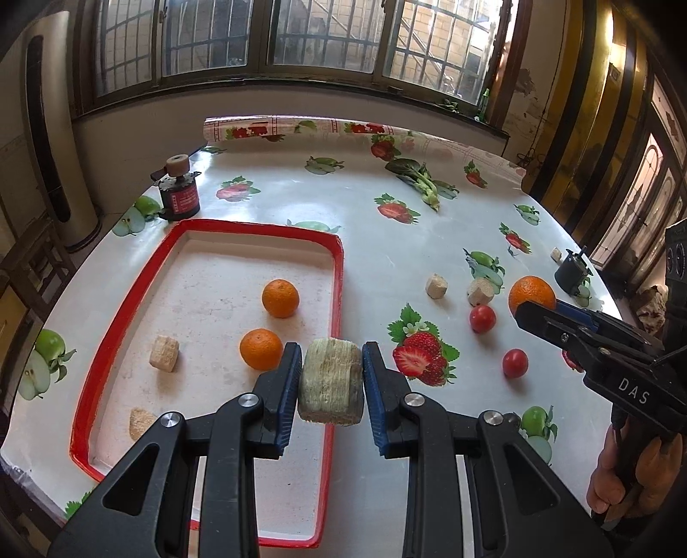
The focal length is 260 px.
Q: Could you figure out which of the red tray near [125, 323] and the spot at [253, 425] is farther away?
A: The red tray near [125, 323].
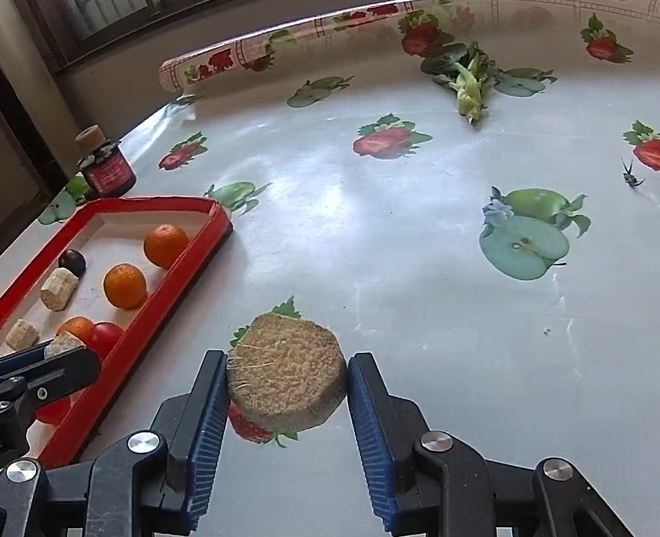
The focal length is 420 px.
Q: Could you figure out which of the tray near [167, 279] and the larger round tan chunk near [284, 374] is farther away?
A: The tray.
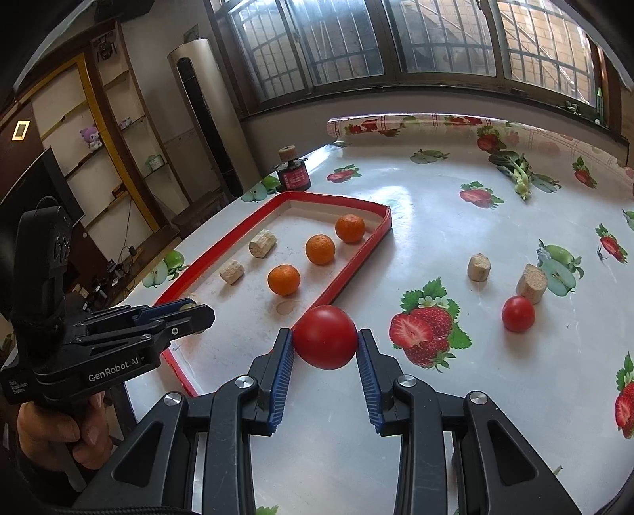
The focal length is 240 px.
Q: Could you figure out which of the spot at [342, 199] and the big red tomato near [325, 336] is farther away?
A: The spot at [342, 199].
